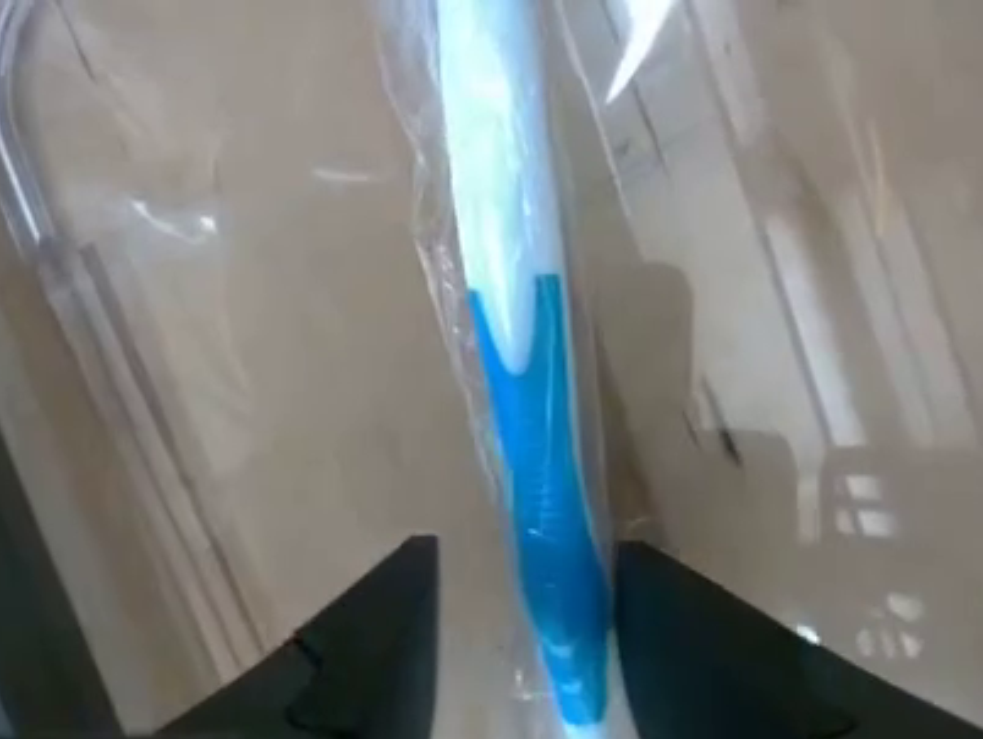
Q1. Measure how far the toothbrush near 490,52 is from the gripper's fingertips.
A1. 6.9 centimeters

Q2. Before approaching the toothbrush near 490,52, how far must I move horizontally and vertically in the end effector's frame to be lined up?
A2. left by 0.8 centimeters, up by 6.8 centimeters

